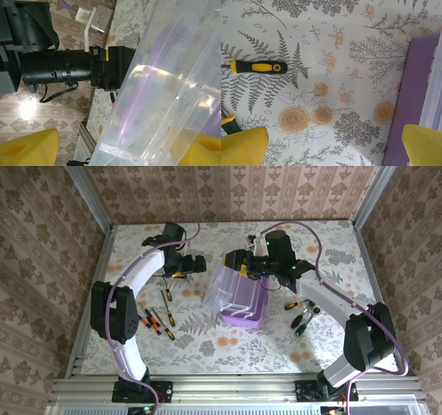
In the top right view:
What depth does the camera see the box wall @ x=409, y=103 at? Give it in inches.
8.0 inches
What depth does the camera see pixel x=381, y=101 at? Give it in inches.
8.8 inches
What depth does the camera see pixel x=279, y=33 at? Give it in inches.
6.7 inches
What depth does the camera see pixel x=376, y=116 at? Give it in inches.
8.9 inches
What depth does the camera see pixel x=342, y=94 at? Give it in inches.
8.0 inches
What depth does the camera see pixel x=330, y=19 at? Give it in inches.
7.2 inches
